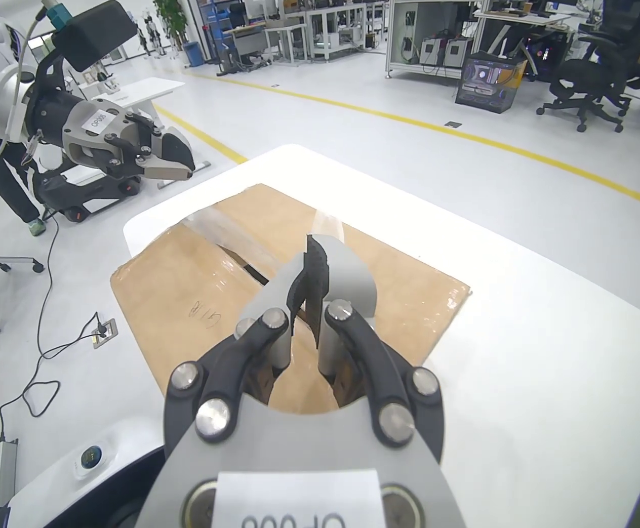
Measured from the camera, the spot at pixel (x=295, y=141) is 2.2 meters away.
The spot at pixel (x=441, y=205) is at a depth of 1.4 meters.
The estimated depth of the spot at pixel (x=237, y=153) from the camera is 2.1 meters.
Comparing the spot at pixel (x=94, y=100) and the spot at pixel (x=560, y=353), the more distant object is the spot at pixel (x=560, y=353).
